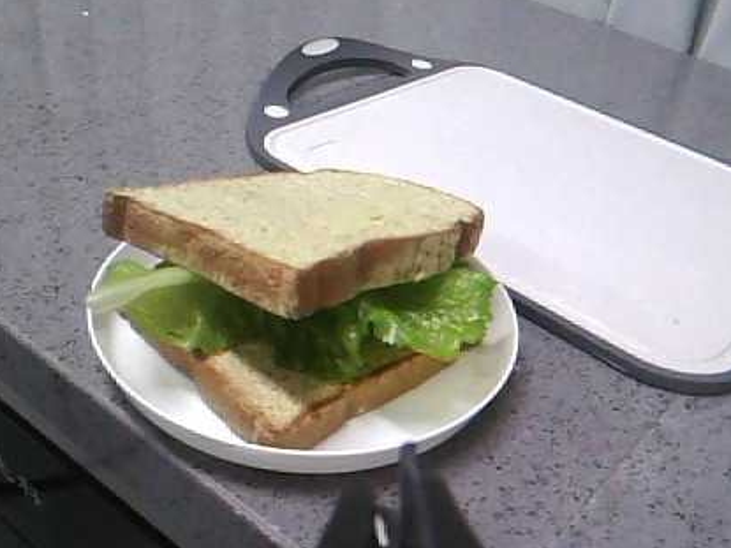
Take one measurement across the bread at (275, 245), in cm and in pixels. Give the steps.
Real size ≈ 13.8 cm
Endpoints: (147, 249), (478, 239)
Size in the image = √((478 − 147)² + (249 − 239)²) = 331 px
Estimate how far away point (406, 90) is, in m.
0.616
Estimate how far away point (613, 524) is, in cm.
32.5
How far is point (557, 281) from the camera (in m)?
0.442
